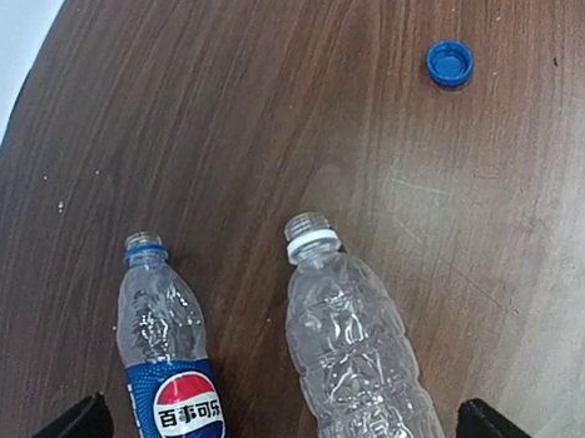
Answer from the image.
Input: From this vantage point, how far off is the unlabelled bottle at (362, 373)? Roughly is fine.
Output: ~19 cm.
Input: From this vantage point, how far off is the Pepsi bottle at (174, 398)? Roughly is fine.
Output: ~23 cm.
Input: From this vantage point, how far off is point (425, 200)? Roughly is fine.
Output: ~26 cm.
Input: From this vantage point, how far off is point (182, 272)? Roughly is fine.
Output: ~31 cm.
Input: From this vantage point, how far off is point (553, 3)? Roughly is fine.
Output: ~25 cm.
Input: From this vantage point, how far off is point (8, 20)? Roughly is fine.
Output: ~42 cm.
